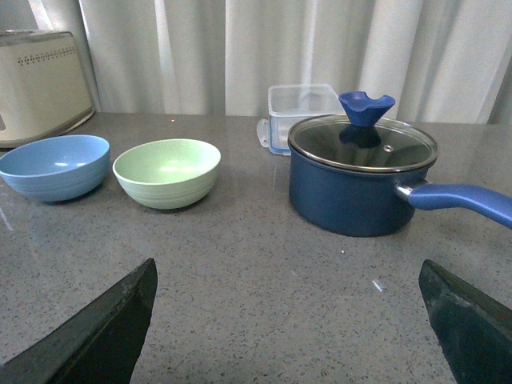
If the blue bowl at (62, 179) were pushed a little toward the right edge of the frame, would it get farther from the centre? No
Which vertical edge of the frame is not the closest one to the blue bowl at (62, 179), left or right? Right
